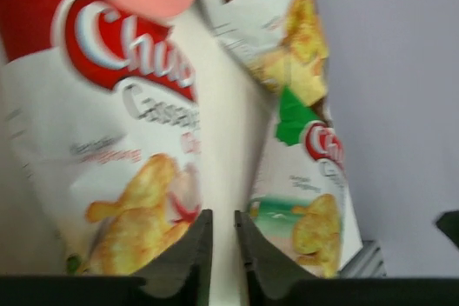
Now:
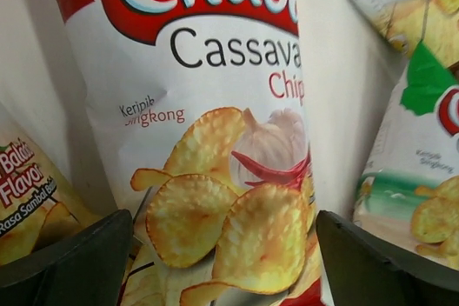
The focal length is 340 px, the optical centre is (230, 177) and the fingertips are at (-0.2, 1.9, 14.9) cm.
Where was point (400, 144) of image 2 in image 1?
[277, 172]
